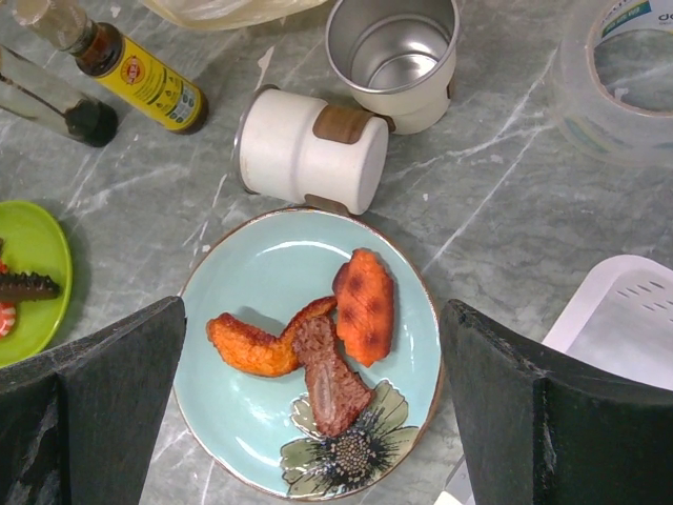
The point at (636, 115) sits 10.0 in from the camera.
Comparing the white cup near (311, 147) with the green plate near (34, 233), the nearer to the camera is the white cup.
The vector from the white cup near (311, 147) to the upright metal cup near (392, 47) has a length of 4.1 in.
The range from the camera to the point at (268, 460) is 12.6 in.
The estimated distance from the light blue plate near (265, 274) to the green plate near (34, 233) is 9.5 in.
The depth of the upright metal cup near (392, 47) is 12.6 in.
